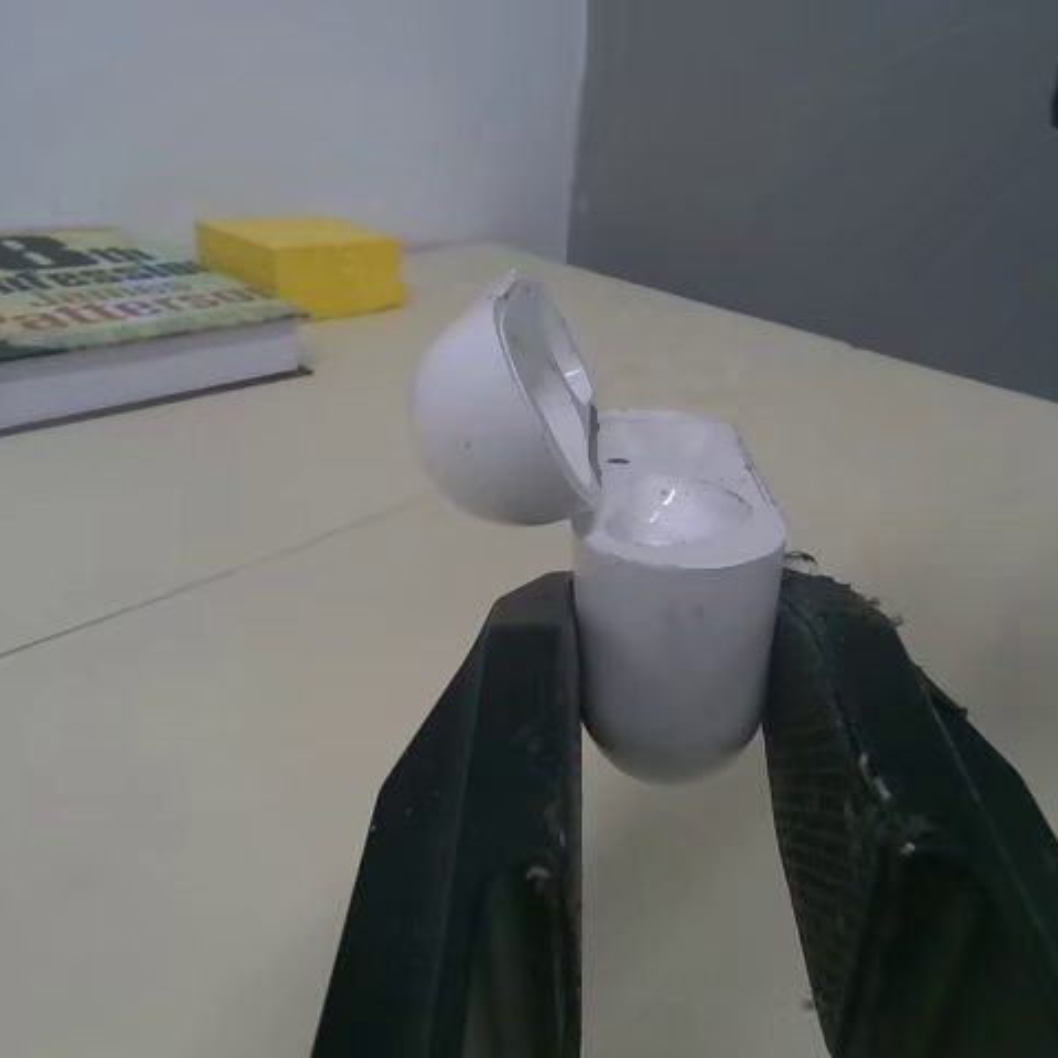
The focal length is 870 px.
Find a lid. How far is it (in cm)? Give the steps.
Location: (501, 391)
Endpoints: (494, 284), (510, 524)
Apparent size = √((510 - 494)² + (524 - 284)²) = 241 px
True size ≈ 2.2 cm
Distance from the camera = focal length × true size / apparent size = 870 × 2.2 / 241 = 7.9 cm
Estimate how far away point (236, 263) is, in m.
0.575
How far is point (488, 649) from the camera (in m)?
0.075
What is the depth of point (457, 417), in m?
0.074
